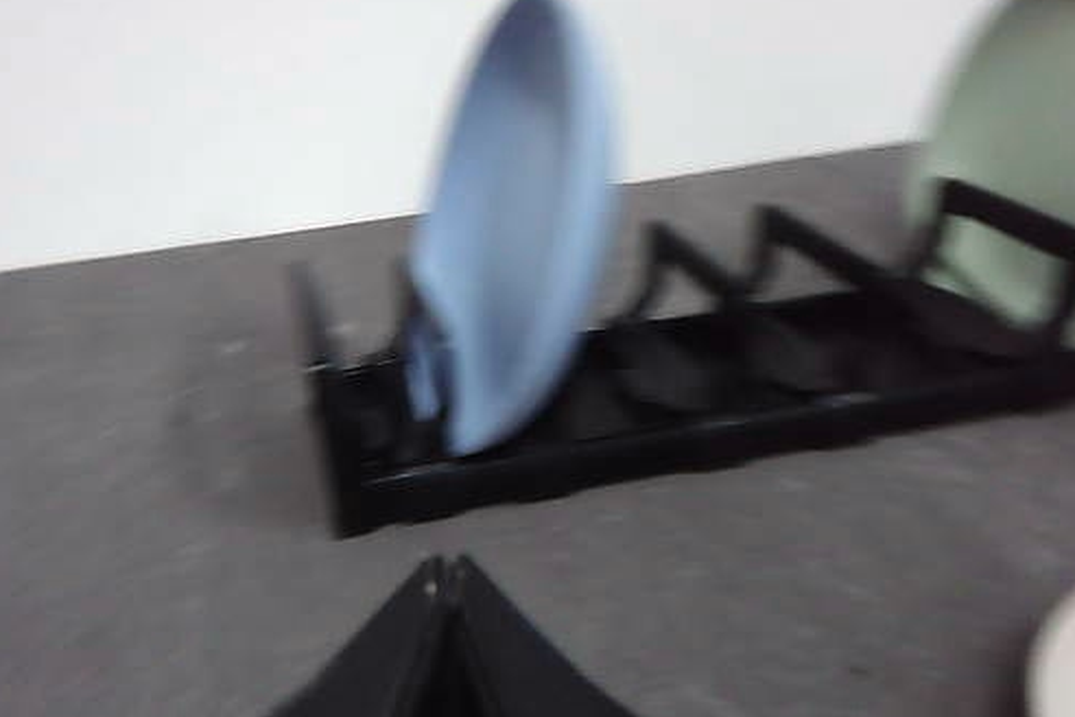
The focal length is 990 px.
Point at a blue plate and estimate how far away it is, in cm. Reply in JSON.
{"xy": [518, 224], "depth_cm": 44.8}
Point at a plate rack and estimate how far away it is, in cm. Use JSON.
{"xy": [693, 398], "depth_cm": 43.3}
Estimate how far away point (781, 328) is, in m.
0.48
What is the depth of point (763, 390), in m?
0.46
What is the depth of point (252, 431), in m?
0.48
